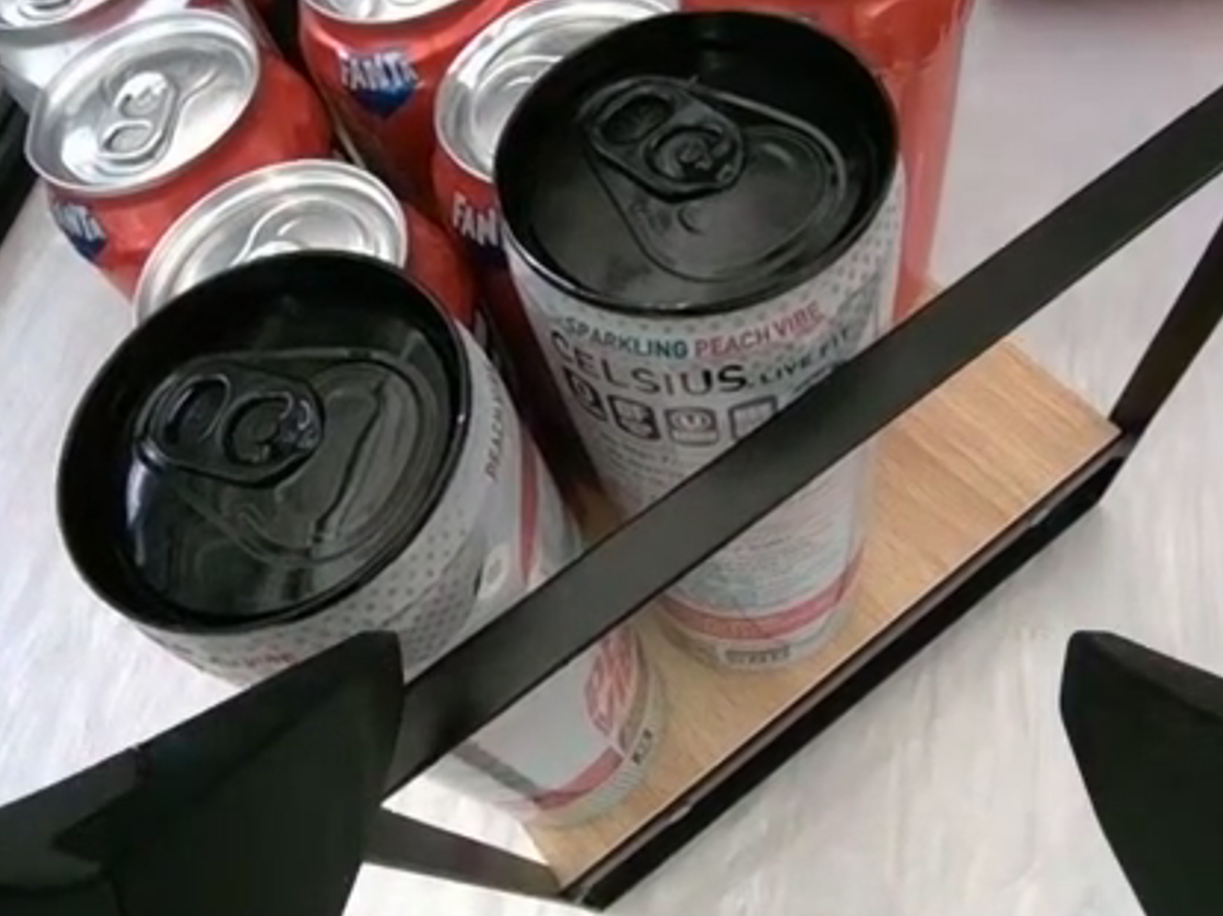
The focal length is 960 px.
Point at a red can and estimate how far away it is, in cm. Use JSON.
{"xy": [178, 110], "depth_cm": 20.3}
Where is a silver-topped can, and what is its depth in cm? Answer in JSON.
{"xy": [42, 7], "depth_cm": 22.7}
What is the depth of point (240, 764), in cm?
7.3
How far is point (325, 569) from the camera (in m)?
0.113
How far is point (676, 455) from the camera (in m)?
0.142
